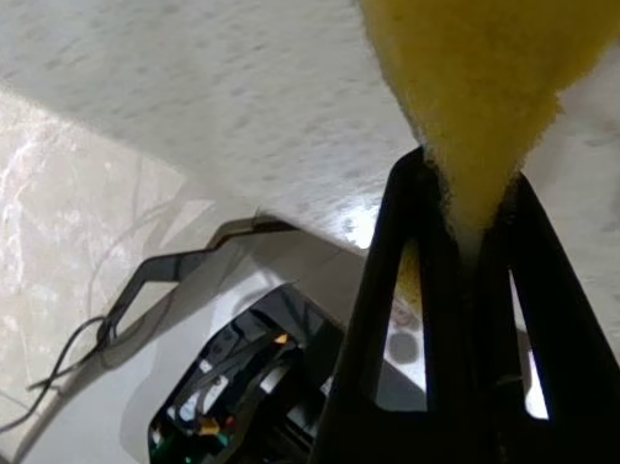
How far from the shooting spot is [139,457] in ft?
3.609

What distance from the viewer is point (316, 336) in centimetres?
102.1

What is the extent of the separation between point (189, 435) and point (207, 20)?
2.894 feet

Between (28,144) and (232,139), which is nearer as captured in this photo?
(232,139)

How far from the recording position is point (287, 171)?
0.293 meters

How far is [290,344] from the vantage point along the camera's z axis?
3.416 ft

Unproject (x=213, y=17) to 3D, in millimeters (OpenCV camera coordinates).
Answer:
(-34, -79, 295)

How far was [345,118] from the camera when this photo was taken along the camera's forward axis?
284 millimetres

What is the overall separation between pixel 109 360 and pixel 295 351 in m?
0.257

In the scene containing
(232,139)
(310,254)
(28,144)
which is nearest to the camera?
(232,139)

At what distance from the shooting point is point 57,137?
1376 mm

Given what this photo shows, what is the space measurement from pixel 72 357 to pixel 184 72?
91.5cm

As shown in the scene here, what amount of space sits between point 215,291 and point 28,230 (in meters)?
0.536

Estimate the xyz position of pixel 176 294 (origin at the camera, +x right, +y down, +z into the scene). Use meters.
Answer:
(-0.170, 0.083, 1.063)

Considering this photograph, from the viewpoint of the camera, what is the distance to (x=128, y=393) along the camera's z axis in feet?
3.570

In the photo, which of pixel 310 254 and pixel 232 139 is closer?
pixel 232 139

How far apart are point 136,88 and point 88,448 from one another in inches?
35.78

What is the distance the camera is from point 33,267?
1428mm

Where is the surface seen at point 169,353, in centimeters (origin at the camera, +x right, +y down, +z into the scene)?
(-17.9, 16.0, 106.5)

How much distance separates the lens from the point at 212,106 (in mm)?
301

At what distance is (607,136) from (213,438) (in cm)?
92.8

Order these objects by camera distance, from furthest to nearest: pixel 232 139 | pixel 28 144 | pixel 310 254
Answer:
pixel 28 144 > pixel 310 254 > pixel 232 139
